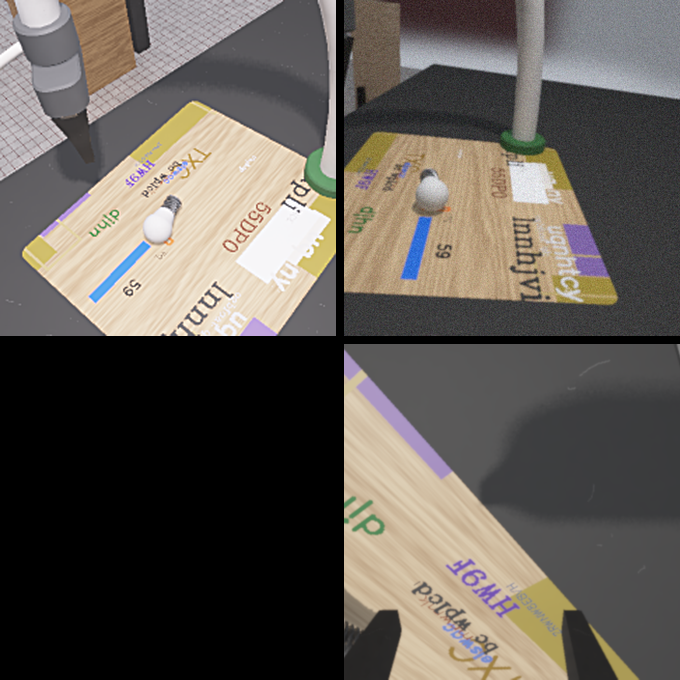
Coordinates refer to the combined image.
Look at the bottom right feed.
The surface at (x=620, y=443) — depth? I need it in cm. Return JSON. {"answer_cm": 19.2}
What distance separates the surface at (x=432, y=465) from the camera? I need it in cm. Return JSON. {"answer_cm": 19.7}
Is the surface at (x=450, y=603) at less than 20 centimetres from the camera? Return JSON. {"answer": false}
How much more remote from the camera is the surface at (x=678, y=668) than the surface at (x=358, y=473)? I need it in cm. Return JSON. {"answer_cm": 9.3}
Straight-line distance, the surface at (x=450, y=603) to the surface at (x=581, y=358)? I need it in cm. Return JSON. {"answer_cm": 17.8}
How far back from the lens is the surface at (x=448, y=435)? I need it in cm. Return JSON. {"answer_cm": 18.9}
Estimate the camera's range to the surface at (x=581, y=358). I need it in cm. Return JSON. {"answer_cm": 17.0}
